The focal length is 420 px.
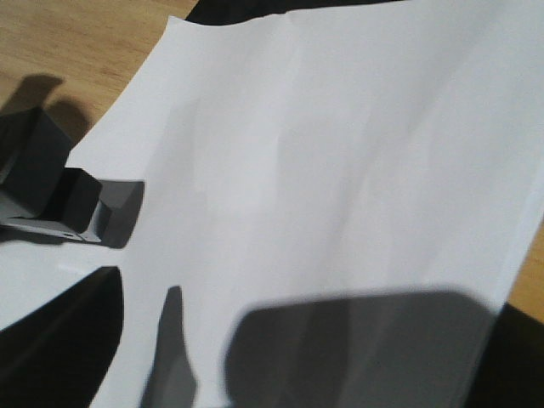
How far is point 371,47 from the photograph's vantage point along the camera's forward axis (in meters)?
0.187

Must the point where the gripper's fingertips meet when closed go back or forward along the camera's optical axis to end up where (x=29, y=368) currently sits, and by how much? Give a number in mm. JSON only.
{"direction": "back", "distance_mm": 54}

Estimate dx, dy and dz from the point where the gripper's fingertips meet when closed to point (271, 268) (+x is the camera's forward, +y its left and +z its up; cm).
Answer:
(3.2, 0.0, 0.1)

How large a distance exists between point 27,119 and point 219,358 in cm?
10.1

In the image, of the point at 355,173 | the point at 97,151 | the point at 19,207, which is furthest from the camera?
the point at 97,151

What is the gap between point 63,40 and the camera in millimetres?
237

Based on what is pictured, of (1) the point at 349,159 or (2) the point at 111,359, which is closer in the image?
(2) the point at 111,359

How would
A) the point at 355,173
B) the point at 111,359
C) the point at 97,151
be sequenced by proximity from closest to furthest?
the point at 111,359, the point at 355,173, the point at 97,151

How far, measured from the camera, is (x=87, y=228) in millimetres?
162

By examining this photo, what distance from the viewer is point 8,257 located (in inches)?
7.34

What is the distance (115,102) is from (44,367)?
0.533ft

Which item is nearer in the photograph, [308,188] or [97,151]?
[308,188]

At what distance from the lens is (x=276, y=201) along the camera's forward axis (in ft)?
0.539

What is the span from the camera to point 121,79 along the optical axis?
0.215 meters

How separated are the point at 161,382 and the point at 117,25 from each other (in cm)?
19.0

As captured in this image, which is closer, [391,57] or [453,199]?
[453,199]

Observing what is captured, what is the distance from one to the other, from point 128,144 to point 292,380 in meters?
0.127

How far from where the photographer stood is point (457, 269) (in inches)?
5.20

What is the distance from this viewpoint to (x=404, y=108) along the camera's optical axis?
0.166 metres

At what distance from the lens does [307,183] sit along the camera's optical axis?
0.542ft

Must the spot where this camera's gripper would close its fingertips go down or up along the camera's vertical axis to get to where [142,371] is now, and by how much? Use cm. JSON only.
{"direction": "down", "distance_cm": 3.2}

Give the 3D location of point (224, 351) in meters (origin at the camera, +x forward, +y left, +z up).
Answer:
(0.141, 0.016, -0.055)

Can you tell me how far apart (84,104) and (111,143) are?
33mm

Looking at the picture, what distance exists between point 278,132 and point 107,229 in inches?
3.33

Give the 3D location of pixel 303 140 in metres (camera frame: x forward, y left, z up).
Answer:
(0.173, -0.013, 0.020)

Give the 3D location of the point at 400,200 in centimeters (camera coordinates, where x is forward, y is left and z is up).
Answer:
(15.0, -4.6, -0.4)

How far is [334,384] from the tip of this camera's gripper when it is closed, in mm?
36
